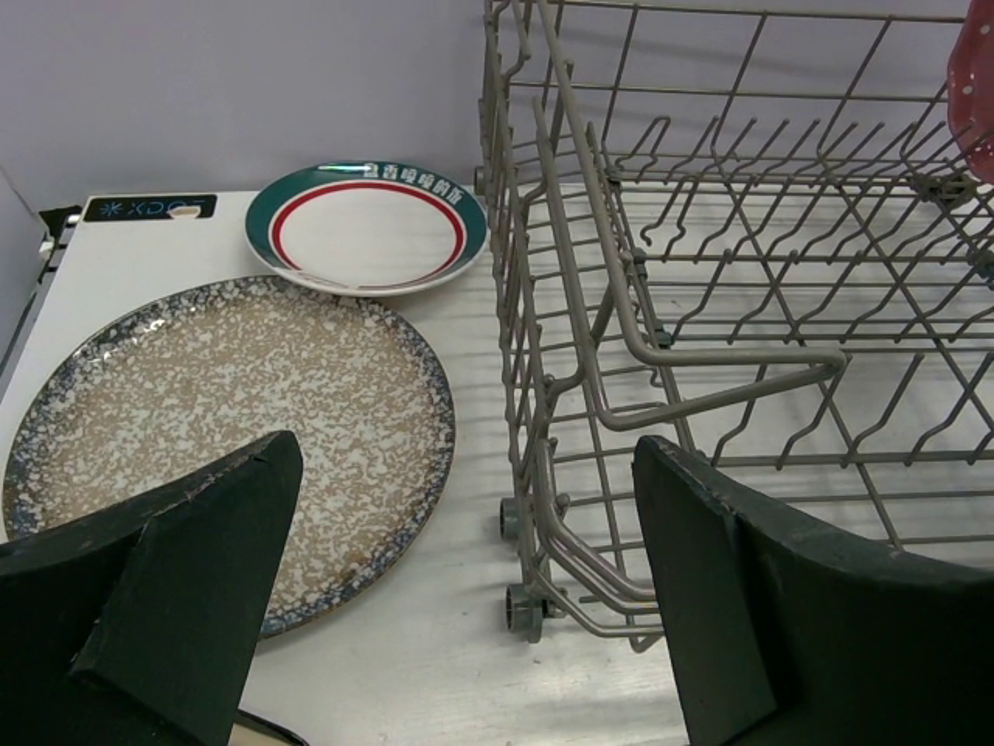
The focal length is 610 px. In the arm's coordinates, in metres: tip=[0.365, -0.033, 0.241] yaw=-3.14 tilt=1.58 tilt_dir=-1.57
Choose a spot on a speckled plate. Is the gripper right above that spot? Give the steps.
Speckled plate: at (215, 366)
Going straight down, the gripper lands at: (443, 682)
Offset right in the picture ≈ -0.174 m
Offset up in the picture ≈ 0.200 m
Picture right, in the arm's axes = (cos(yaw), sin(yaw)) = (cos(-3.14), sin(-3.14)) = (-1.000, -0.002)
Picture up, in the arm's axes = (-sin(yaw), cos(yaw)) = (0.002, -1.000)
Move = offset right · picture right + offset up · picture up = -0.174 · (-1.000, -0.002) + 0.200 · (0.002, -1.000) = (0.174, -0.200) m
New position = tip + move = (0.365, -0.033) + (0.174, -0.200) = (0.539, -0.233) m
Length of the move = √(0.174² + (-0.200)²) = 0.265 m
Lined up (within 0.02 m)? 0.265 ≥ 0.02, so no
